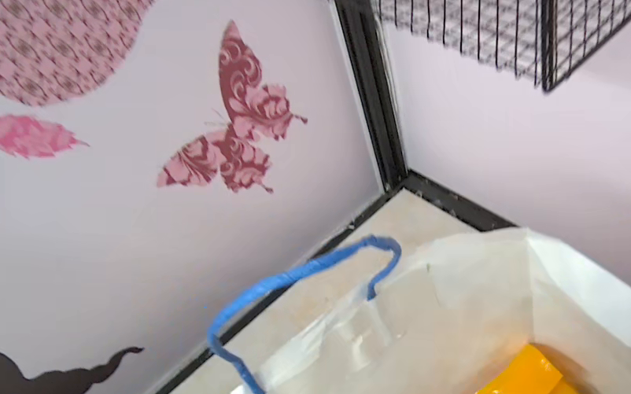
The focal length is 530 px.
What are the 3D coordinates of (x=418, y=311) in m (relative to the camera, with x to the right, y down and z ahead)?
(0.062, 0.064, 0.304)

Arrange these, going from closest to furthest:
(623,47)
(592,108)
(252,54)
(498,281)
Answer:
(498,281) < (623,47) < (592,108) < (252,54)

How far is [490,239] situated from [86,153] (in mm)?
409

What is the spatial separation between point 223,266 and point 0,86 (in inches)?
11.21

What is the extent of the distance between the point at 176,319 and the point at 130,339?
0.178 feet

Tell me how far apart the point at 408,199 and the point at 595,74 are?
307mm

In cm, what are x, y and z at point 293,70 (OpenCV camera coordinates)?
(-1.8, -13.1, 65.0)

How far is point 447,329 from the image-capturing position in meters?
0.322

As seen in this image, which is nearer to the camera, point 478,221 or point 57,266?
point 57,266

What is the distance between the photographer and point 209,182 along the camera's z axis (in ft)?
2.091

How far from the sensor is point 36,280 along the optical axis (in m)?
0.567

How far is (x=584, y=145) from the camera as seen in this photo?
0.498 m

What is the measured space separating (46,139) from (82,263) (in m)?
0.124

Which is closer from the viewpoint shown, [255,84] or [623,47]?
[623,47]

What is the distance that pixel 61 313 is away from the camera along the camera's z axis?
1.941 feet

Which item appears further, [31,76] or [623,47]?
[31,76]

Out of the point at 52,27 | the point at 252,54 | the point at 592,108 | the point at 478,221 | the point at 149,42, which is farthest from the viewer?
the point at 478,221

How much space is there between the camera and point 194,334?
2.293ft

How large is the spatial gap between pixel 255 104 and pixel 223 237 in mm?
154

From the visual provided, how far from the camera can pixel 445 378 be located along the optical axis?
34.4 centimetres

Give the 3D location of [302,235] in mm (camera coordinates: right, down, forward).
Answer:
(-13, 53, 746)

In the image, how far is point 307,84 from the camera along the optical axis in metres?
0.666

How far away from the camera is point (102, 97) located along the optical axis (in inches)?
21.46
